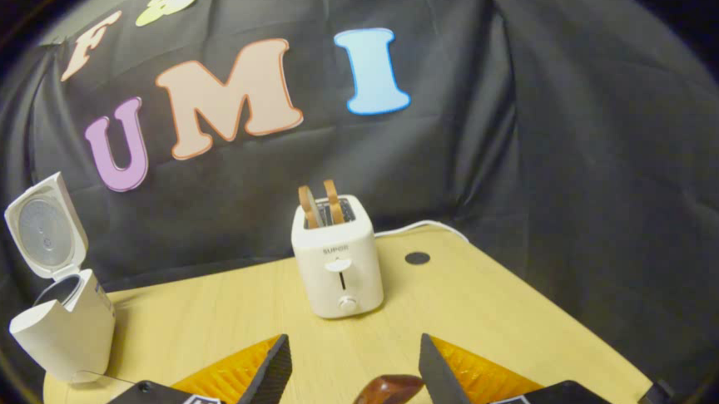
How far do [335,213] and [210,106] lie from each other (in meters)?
0.509

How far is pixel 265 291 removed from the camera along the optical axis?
0.523 meters

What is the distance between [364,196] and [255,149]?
1.093 feet

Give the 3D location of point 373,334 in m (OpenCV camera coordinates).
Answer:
(0.021, 0.231, 0.367)

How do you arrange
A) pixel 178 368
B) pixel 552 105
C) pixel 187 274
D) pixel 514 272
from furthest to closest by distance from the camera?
pixel 514 272, pixel 187 274, pixel 552 105, pixel 178 368

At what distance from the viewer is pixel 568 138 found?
21.97 inches

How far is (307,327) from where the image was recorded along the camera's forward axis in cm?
40.0

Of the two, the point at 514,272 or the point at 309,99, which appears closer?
the point at 309,99

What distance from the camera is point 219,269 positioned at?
2.483 feet

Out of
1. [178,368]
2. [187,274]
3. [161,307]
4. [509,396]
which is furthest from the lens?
[187,274]

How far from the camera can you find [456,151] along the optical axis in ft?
2.463

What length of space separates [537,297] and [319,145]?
644 mm

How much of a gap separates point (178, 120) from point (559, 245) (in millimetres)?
1199

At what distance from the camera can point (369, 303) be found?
41.4 cm

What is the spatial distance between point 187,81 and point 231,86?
14.6cm

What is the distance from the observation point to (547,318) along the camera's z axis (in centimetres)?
31.1

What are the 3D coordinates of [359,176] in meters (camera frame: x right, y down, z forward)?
(-0.001, -0.079, 0.731)

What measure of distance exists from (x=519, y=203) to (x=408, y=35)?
701 millimetres

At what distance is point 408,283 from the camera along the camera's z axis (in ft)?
1.600

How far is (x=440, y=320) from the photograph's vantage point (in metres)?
0.373

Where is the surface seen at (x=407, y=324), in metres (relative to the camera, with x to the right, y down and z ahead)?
(0.076, 0.218, 0.377)

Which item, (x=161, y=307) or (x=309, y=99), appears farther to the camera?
(x=309, y=99)

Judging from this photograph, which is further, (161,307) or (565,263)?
(565,263)
